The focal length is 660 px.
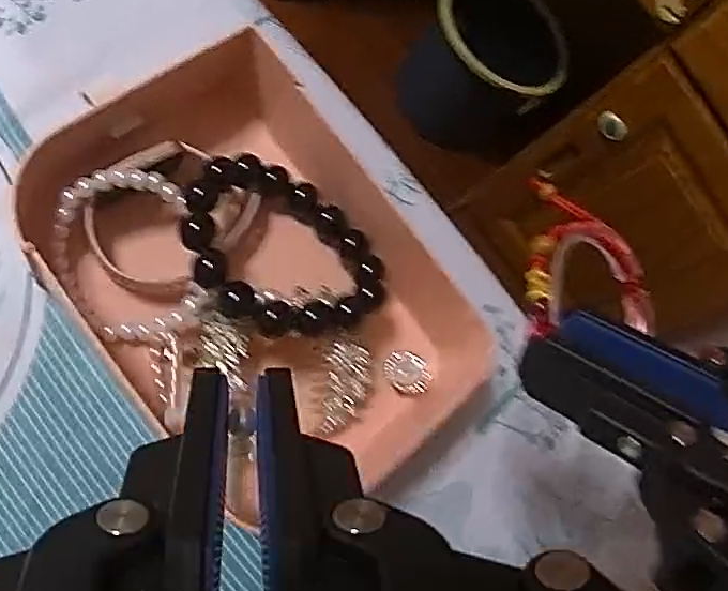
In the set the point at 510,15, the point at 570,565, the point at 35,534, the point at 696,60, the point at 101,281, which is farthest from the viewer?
the point at 510,15

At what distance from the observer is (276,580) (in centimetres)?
7.9

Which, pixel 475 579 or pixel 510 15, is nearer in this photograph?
pixel 475 579

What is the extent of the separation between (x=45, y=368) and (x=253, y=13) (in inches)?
8.27

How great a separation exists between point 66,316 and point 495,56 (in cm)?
99.9

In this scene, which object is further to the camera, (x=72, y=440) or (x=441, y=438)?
(x=441, y=438)

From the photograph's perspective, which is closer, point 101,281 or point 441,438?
point 101,281

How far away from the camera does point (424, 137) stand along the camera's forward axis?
3.816 feet

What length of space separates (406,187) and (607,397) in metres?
0.198

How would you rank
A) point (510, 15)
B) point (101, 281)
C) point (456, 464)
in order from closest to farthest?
1. point (101, 281)
2. point (456, 464)
3. point (510, 15)

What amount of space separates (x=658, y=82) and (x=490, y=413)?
547 millimetres

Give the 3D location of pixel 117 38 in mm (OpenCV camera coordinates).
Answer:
(-119, -126, 290)

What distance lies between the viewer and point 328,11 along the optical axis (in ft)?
3.807

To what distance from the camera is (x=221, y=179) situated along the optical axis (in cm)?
25.9

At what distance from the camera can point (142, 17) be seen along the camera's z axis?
0.298 meters

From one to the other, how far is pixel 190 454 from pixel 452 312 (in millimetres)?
201

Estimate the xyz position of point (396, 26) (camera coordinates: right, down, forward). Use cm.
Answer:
(7.6, -52.2, 121.8)

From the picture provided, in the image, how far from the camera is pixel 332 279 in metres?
0.302

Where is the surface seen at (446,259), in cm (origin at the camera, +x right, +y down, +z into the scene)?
(4.2, -1.7, 32.8)

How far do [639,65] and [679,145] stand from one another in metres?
0.104

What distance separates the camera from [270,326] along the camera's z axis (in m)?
0.249

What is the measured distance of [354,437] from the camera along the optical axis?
288 mm

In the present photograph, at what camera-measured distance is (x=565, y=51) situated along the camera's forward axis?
3.418ft
